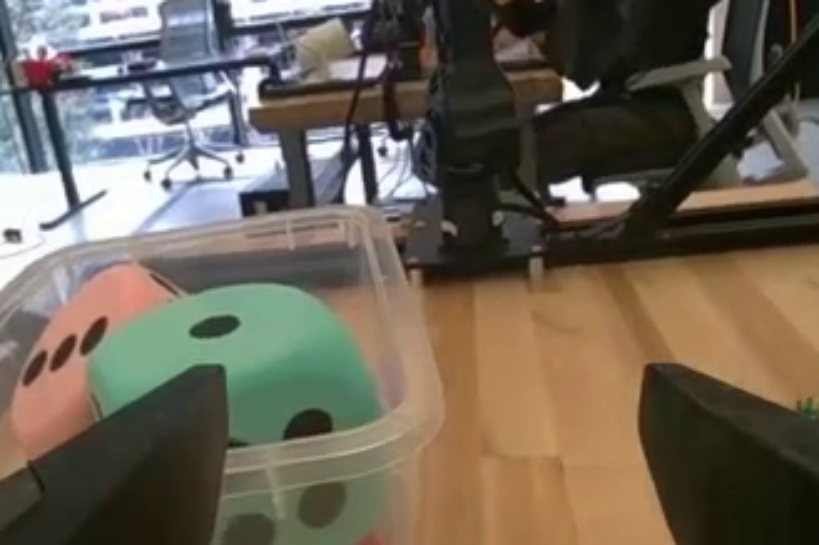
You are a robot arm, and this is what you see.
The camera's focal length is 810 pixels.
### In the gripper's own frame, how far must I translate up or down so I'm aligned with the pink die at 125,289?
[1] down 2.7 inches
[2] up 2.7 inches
[1] down 2.7 inches

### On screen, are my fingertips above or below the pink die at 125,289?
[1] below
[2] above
[1] below

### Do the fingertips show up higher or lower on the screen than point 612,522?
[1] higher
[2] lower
[1] higher

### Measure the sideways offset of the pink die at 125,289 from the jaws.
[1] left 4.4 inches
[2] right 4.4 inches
[1] left 4.4 inches

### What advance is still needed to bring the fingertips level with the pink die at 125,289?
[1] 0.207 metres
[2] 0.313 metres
[1] 0.207 metres

